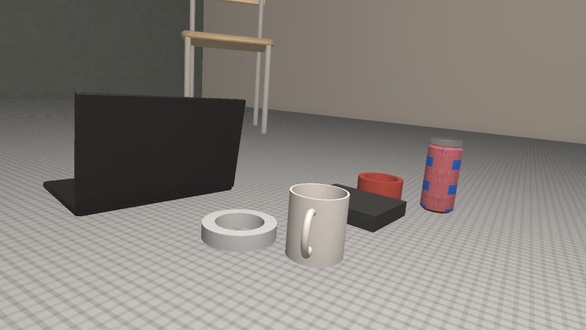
Operator: How long would a straight line from the mug seen at (322, 226) to the jar seen at (441, 174) be? A rough figure will do. Reply in plain English.
Robot: 38 cm
Operator: In terms of distance to the camera, which is greater: the point at (372, 163) or the laptop seen at (149, 150)? Reply in plain English.
Robot: The point at (372, 163), by depth.
Operator: Tell me the distance between the camera and the jar seen at (441, 174). A rough figure will do. Reply in plain English.
Robot: The jar seen at (441, 174) sits about 74 cm away.
Operator: In this image, is the mug seen at (322, 226) over 19 cm away from the camera?
Robot: Yes.
Operator: Looking at this photo, what's the depth of the point at (68, 165)? A rough figure will do. Reply in plain English.
Robot: Close to 92 cm.
Operator: Find out if the point at (216, 220) is farther than 100 cm from the camera
Robot: No.
Operator: Tell me the distance from the viewpoint to the point at (324, 189). A rough figure will do. Reply in plain English.
Robot: Looks like 55 cm.
